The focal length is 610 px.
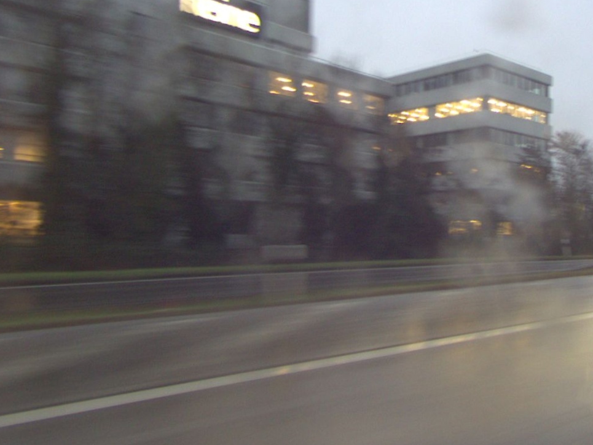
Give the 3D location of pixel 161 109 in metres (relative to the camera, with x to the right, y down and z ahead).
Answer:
(-5.40, -4.41, 25.69)

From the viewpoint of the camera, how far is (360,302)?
33.5 ft

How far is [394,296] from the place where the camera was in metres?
10.9

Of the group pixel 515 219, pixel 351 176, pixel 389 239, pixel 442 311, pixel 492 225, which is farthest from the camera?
pixel 492 225

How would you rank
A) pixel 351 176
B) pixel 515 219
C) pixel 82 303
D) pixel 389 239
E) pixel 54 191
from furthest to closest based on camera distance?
pixel 515 219 → pixel 351 176 → pixel 389 239 → pixel 54 191 → pixel 82 303

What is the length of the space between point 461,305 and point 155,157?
62.6 ft

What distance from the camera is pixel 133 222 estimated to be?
26.9 m

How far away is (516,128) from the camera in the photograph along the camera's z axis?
2720 inches

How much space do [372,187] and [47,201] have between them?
1641 centimetres

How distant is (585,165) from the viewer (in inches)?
2071

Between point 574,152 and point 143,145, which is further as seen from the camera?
point 574,152

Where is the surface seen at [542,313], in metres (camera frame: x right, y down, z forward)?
(3.72, 1.32, 8.84)

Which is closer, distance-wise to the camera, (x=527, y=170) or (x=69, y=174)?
(x=69, y=174)

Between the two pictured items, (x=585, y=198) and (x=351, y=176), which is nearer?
(x=351, y=176)

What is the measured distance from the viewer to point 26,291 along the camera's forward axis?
52.0 ft

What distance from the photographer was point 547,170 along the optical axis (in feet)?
150

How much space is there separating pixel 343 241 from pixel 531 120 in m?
48.6

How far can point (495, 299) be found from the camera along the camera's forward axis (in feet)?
34.6

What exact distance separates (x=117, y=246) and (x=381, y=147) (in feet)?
60.6

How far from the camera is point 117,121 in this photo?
26489mm

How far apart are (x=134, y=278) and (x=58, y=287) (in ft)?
7.90

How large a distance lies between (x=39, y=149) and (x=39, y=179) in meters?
1.17

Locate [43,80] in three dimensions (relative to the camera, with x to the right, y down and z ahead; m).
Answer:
(-9.95, -5.45, 25.83)
